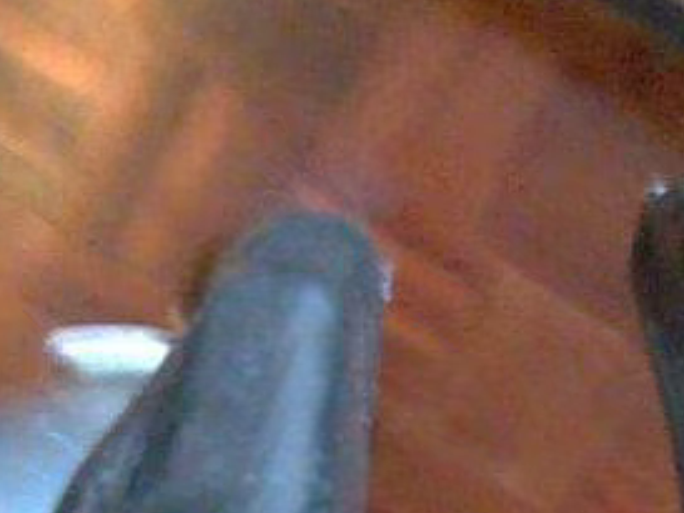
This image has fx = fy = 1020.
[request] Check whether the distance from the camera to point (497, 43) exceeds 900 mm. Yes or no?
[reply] no
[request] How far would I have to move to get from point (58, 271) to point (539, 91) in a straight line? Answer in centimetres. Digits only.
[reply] 32
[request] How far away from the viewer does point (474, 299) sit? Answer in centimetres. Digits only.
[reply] 65
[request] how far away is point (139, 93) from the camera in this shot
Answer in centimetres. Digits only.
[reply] 65
